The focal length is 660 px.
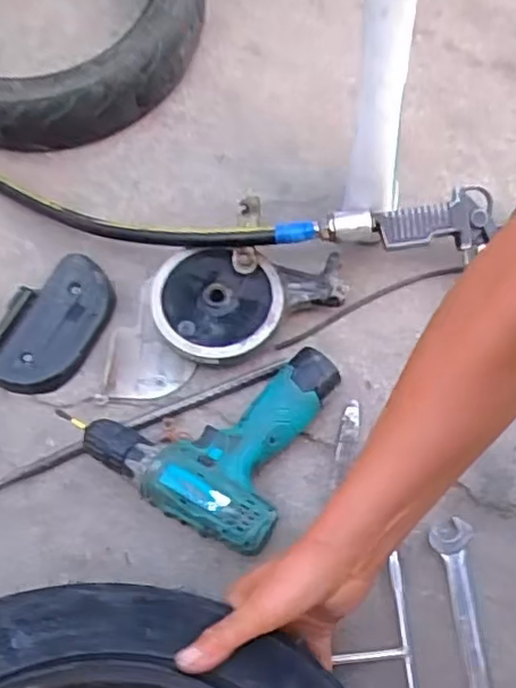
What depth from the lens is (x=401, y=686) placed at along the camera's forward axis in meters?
0.48

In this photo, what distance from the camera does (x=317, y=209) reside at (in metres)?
0.74

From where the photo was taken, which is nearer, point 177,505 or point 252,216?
point 177,505

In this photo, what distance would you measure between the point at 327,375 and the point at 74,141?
37.8cm

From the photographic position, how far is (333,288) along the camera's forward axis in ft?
2.12

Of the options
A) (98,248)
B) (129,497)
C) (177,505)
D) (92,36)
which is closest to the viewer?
(177,505)

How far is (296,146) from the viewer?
2.537 feet

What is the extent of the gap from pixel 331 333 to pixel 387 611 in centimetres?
27.2

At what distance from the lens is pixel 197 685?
383mm

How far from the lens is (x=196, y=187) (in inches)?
29.19

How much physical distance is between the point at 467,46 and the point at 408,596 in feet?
1.99

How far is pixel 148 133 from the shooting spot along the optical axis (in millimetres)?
770

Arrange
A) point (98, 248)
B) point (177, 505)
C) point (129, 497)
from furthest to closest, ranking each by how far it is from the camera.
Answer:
point (98, 248) → point (129, 497) → point (177, 505)

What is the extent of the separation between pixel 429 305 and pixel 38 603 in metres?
0.45

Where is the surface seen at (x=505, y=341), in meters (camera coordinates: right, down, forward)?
(0.138, 0.001, 0.366)

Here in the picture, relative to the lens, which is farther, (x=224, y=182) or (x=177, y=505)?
(x=224, y=182)

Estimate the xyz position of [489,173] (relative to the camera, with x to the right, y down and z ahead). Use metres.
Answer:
(0.242, -0.167, 0.724)

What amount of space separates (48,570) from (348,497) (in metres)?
0.32

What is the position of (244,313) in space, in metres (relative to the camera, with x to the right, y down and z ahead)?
(-0.010, -0.022, 0.643)

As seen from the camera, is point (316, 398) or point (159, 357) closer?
point (316, 398)

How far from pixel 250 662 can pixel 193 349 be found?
30.3cm

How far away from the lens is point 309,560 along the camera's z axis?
15.82 inches

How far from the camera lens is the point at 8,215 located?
29.19 inches
